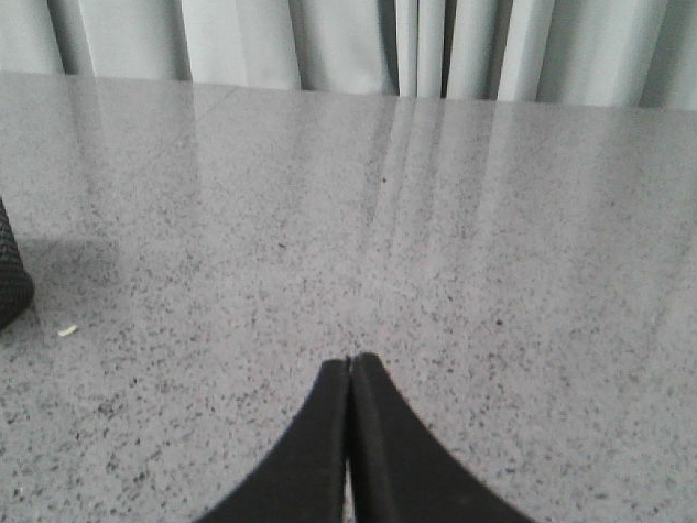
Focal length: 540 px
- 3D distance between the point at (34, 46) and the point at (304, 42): 32cm
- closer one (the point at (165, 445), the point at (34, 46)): the point at (165, 445)
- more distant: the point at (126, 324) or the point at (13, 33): the point at (13, 33)
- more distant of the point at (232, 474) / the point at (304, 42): the point at (304, 42)
